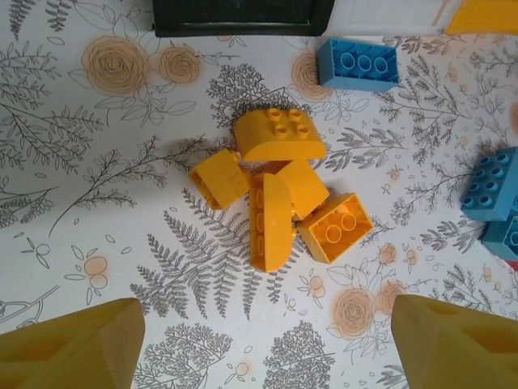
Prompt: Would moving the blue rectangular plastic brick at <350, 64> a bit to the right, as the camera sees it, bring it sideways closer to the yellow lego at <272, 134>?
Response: no

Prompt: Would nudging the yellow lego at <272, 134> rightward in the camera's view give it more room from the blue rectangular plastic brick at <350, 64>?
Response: no

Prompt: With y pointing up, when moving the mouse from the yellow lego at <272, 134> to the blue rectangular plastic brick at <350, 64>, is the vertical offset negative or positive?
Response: positive

